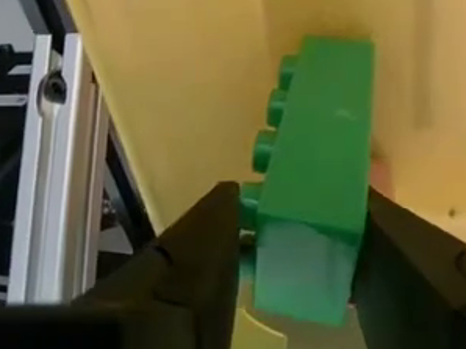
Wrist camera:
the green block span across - 1.9 cm
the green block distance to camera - 8.9 cm
